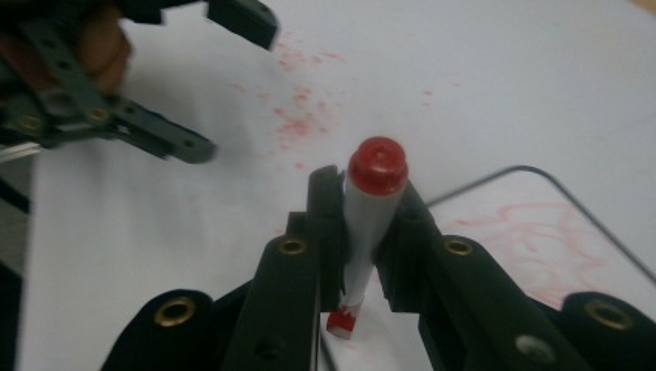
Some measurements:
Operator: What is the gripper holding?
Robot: A white marker with red ends.
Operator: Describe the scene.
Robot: A dark gripper with two jaws grips a red and white marker above a white surface. The surface has red smudges and scribbles, and a thin dark outline runs around part of it on the right. Another dark gripper is at the upper left, with part of a hand visible beside it.
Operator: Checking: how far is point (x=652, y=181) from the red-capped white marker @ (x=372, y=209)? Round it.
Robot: About 22 centimeters, straight-line.
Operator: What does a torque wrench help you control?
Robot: It helps you control how tightly a bolt or nut is turned.
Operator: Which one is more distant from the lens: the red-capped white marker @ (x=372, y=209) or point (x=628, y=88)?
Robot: Point (x=628, y=88) is the farther one.
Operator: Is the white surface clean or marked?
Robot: It is marked with red smudges and scribbles.
